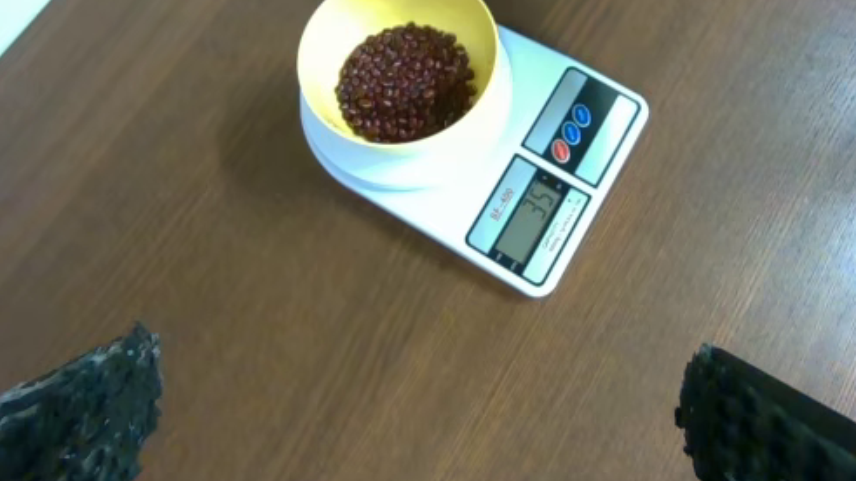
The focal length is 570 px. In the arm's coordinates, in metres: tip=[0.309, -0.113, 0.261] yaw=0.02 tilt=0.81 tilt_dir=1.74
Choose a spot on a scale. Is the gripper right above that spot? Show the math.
Scale: pixel (558, 190)
Going straight down, the gripper lands at: (494, 376)
Offset right in the picture ~ 0.044 m
Offset up in the picture ~ 0.112 m
Picture right, in the arm's axes = (cos(yaw), sin(yaw)) = (cos(0.02), sin(0.02)) = (1.000, 0.020)
Picture up, in the arm's axes = (-sin(yaw), cos(yaw)) = (-0.020, 1.000)
Move = offset right * picture right + offset up * picture up = 0.044 * (1.000, 0.020) + 0.112 * (-0.020, 1.000) = (0.042, 0.113) m
Target = tip + move = (0.309, -0.113) + (0.042, 0.113) = (0.351, 0.000) m
Distance to move = sqrt(0.042**2 + 0.113**2) = 0.121 m
Lined up (within 0.02 m)? 0.121 >= 0.02, so no
